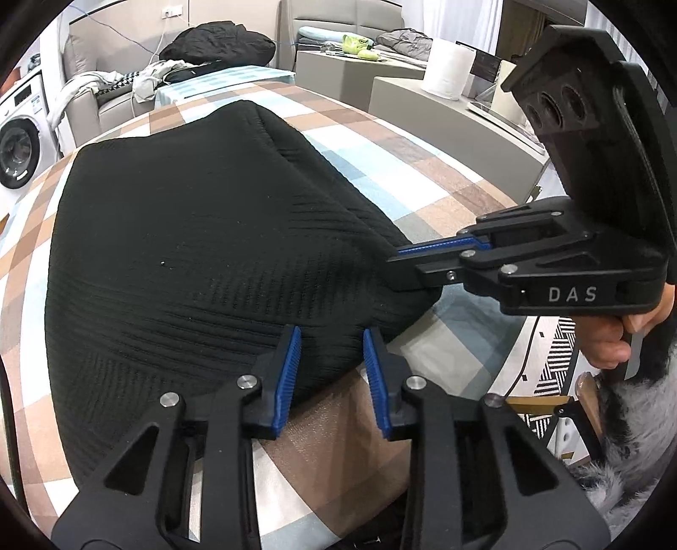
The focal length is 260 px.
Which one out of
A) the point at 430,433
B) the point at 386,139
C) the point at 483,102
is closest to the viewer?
the point at 430,433

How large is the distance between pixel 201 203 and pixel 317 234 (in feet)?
0.33

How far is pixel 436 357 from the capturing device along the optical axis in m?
0.14

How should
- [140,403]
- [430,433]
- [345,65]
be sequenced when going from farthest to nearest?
[345,65]
[140,403]
[430,433]

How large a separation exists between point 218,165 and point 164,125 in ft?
1.03

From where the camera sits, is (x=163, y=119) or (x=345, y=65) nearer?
(x=163, y=119)

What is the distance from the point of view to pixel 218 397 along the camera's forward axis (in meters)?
0.07

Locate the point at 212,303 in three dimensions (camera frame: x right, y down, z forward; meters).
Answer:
(-0.065, 0.021, 0.133)

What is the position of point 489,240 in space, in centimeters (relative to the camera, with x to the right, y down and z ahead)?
(8.8, -1.4, 12.1)

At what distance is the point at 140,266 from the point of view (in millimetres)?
143

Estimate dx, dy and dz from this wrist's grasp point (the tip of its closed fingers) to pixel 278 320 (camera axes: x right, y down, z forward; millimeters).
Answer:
(-26, -6, 0)

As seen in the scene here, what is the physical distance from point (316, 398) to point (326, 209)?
0.384ft

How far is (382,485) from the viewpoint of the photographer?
9.3 cm

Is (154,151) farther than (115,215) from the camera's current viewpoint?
Yes

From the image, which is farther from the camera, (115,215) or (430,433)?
(115,215)

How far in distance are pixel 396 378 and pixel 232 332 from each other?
0.09 metres

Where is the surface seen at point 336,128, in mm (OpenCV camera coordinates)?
(11, -207, 351)

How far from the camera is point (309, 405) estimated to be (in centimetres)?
11.9

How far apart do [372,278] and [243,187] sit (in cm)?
12.5

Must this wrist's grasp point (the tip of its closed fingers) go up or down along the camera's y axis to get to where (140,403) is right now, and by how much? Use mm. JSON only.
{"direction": "down", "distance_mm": 37}

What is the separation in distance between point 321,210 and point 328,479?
0.16 metres

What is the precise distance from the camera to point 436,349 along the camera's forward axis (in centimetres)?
14.2

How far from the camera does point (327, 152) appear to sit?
0.29 metres

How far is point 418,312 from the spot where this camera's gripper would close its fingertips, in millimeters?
53

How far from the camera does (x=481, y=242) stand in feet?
0.39

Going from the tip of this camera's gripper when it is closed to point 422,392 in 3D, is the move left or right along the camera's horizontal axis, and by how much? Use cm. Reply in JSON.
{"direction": "right", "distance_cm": 2.9}

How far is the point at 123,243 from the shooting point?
0.15 m
